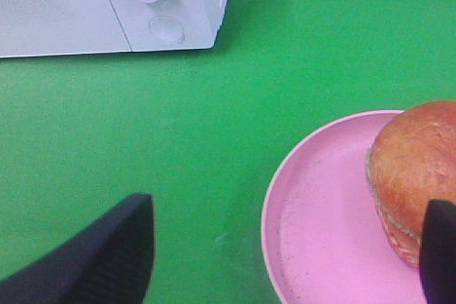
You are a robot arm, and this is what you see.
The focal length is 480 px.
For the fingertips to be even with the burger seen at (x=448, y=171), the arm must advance 0.149m.
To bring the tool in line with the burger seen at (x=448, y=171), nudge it right.
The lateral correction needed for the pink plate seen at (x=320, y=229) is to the right.
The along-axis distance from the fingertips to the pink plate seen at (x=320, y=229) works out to 0.211m.
